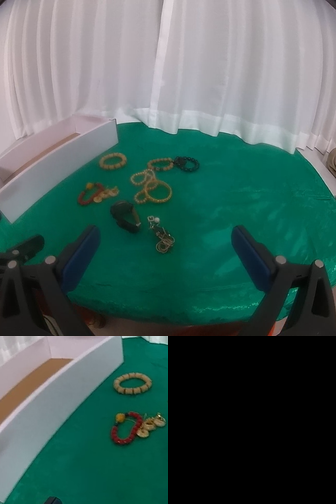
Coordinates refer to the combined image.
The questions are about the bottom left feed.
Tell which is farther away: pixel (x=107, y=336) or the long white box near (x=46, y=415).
pixel (x=107, y=336)
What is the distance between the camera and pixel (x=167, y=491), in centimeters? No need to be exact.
23 centimeters
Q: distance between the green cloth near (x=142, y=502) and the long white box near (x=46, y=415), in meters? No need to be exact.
0.23 meters
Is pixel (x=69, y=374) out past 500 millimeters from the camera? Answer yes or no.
no
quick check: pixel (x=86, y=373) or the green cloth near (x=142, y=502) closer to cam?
the green cloth near (x=142, y=502)
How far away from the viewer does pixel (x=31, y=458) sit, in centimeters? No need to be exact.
34 centimeters
